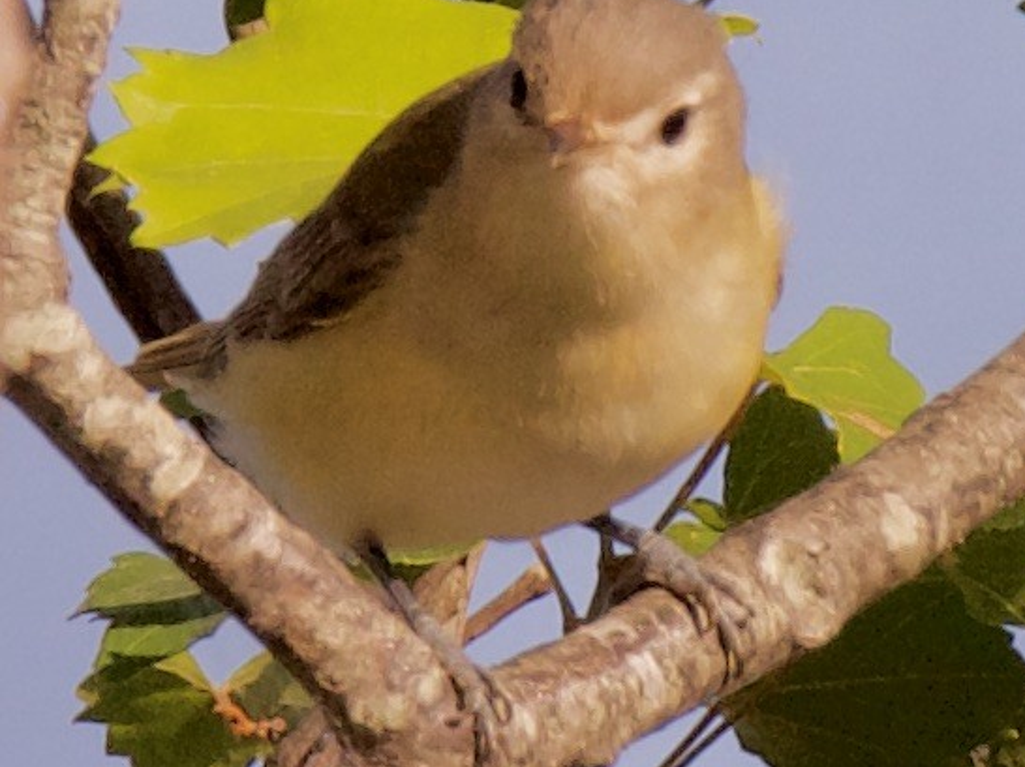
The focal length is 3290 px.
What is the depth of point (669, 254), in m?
0.37
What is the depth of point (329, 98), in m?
0.36
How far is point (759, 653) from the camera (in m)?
0.33
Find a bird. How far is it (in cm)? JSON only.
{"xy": [509, 293], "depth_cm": 36.2}
